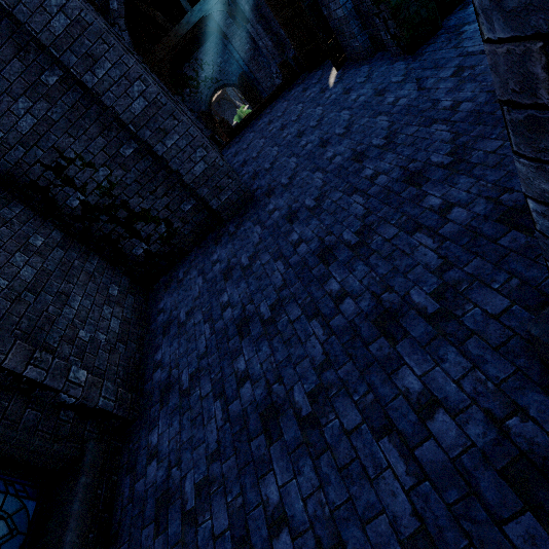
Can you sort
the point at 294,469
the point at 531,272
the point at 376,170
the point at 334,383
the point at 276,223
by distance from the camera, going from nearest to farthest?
1. the point at 531,272
2. the point at 294,469
3. the point at 334,383
4. the point at 376,170
5. the point at 276,223

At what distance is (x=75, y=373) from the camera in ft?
14.9

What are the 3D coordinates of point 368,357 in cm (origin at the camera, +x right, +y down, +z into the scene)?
(87, 75, 305)

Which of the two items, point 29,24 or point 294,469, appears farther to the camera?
point 29,24

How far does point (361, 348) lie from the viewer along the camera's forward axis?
3157 mm

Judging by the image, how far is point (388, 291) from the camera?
3.35 m

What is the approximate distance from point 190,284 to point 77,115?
3.65 metres

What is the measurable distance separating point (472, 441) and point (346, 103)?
7.11 metres

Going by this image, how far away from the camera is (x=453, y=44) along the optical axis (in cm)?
577

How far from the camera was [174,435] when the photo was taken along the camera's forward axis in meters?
4.14

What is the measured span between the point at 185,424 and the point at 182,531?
1.09 m

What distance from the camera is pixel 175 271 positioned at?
7.53m

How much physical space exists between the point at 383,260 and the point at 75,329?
463 centimetres

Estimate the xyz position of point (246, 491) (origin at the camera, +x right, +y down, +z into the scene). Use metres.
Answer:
(-0.25, 1.93, 3.04)

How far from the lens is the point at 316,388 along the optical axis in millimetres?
3218

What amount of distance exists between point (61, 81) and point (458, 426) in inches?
291

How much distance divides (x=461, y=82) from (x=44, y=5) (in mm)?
6416

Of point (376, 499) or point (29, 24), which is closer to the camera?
point (376, 499)

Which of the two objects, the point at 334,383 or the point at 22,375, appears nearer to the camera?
the point at 334,383

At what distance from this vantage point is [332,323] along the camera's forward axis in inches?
141

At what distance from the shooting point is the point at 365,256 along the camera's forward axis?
12.7 ft

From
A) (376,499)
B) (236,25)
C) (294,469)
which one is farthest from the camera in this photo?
(236,25)

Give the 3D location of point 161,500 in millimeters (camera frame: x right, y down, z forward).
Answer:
(-1185, 2376, 3640)
